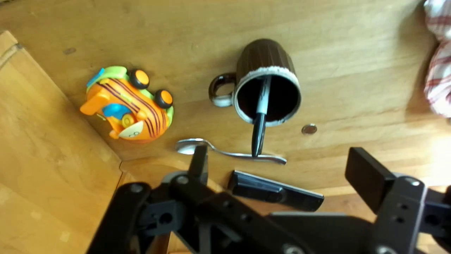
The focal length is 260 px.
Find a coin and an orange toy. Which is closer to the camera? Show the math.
Coin: pixel (309, 128), depth: about 42.1 cm
Orange toy: pixel (149, 113), depth: about 32.7 cm
Depths: 32.7 < 42.1
Closer to the camera: orange toy
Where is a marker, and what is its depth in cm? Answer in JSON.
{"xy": [263, 100], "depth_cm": 28.3}
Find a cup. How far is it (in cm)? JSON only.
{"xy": [265, 54], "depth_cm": 27.6}
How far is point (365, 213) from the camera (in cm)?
51.9
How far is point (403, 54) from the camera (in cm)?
32.6
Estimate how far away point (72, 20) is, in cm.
30.8
